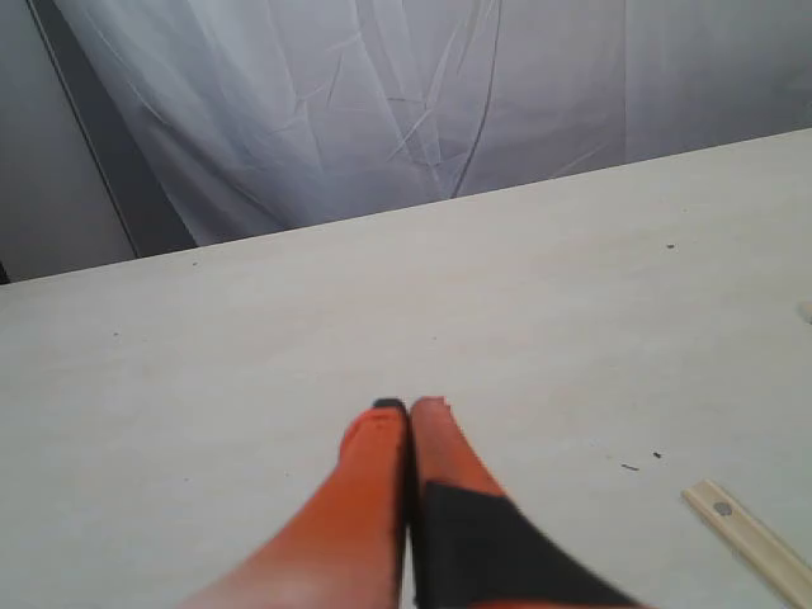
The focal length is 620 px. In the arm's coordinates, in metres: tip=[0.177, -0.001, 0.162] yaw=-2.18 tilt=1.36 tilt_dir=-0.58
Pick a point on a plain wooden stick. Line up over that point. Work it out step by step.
Plain wooden stick: at (770, 557)
Spot straight below the gripper: below the picture
Offset right in the picture ~ 0.138 m
Offset up in the picture ~ 0.087 m
Picture right, in the arm's axes = (cos(yaw), sin(yaw)) = (cos(-2.18), sin(-2.18)) = (-0.572, -0.820)
Picture up, in the arm's axes = (-sin(yaw), cos(yaw)) = (0.820, -0.572)
Move = offset right * picture right + offset up * picture up = 0.138 * (-0.572, -0.820) + 0.087 * (0.820, -0.572) = (-0.008, -0.163) m
New position = tip + move = (0.177, -0.001) + (-0.008, -0.163) = (0.169, -0.164) m
Distance to move = sqrt((-0.008)**2 + (-0.163)**2) = 0.163 m
Lined up before moving (within 0.02 m)? 0.163 >= 0.02, so no
